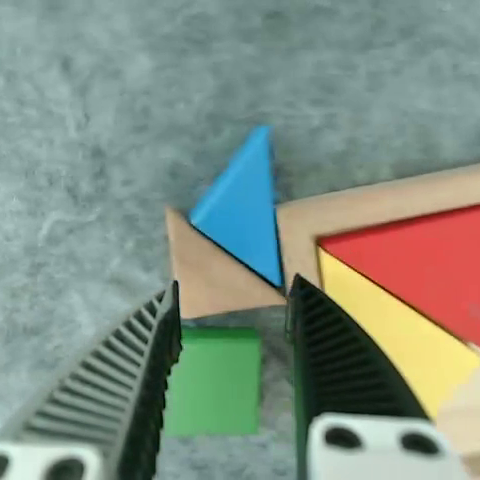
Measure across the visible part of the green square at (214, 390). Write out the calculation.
Real size ≈ 3.7 cm
Edges: (212, 434), (217, 327)
Size in the image = √((217 - 212)² + (434 - 327)²) = 107 px
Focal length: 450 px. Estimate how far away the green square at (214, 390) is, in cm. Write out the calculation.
Depth = focal length × real size / size in the image = 450 × 3.7 / 107 = 15.6 cm
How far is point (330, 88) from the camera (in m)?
0.129
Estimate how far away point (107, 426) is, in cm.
8.0
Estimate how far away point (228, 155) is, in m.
0.131
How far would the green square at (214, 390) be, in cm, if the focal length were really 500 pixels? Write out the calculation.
Depth = focal length × real size / size in the image = 500 × 3.7 / 107 = 17.3 cm
